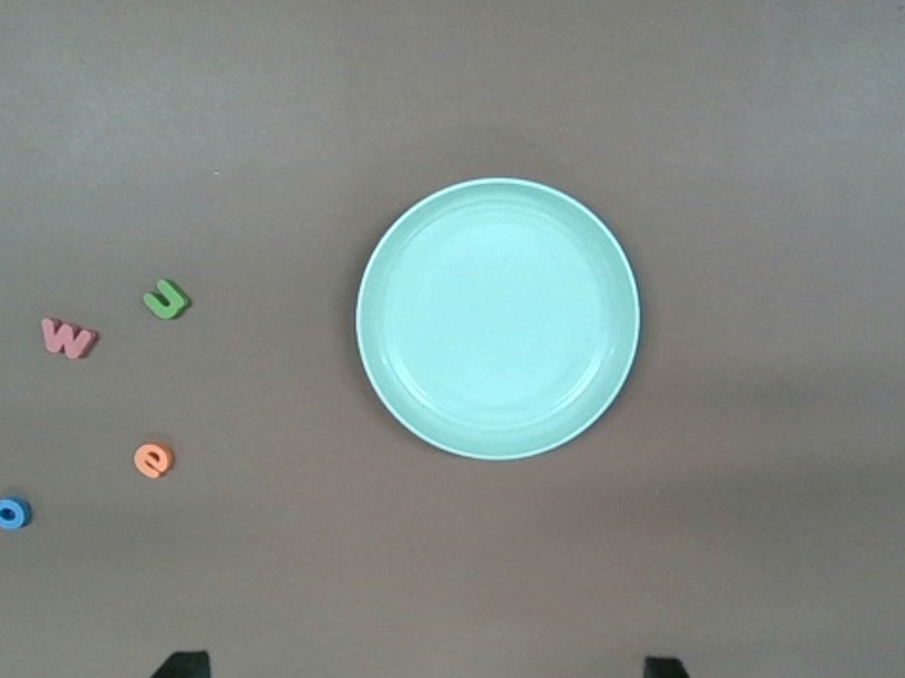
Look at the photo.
* **the green plate at (x=496, y=319) - width:** 19.9 centimetres
